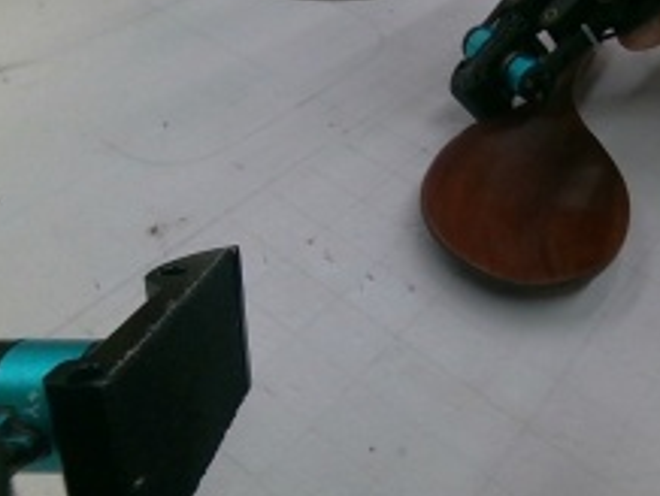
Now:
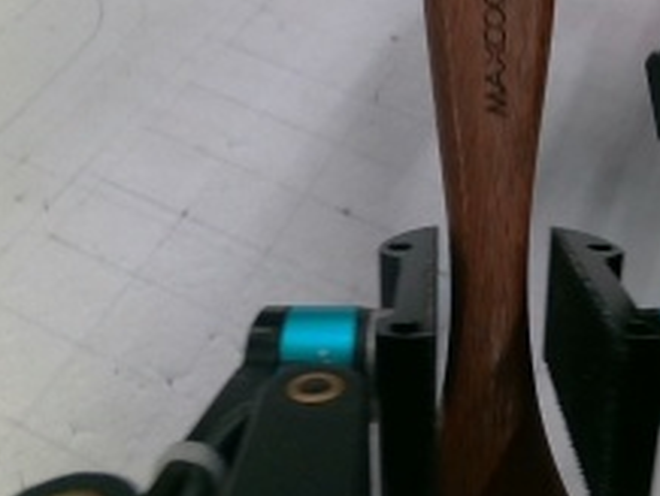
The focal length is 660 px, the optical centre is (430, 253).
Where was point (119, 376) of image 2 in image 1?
[382, 219]
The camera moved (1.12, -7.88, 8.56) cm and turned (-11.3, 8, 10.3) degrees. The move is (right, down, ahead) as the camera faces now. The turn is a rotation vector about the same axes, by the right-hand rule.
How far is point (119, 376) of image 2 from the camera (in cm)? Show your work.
In image 1: (382, 219)
Lens distortion: small
With the camera's turn undone = (382, 219) rotated by (11.3, -8, -10.3) degrees = (267, 102)
Disparity in y = 102 - 376 = -274 px
Pixels from centre = 102 - 253 = -151 px
Depth = (focal length · move down - pixels from centre · move ahead) / disparity = (660 · (-7.88) - (-151) · 8.56) / (-274) = (-5200.8 - (-1292.56)) / (-274) = -3908.24 / (-274) = 14.3 cm
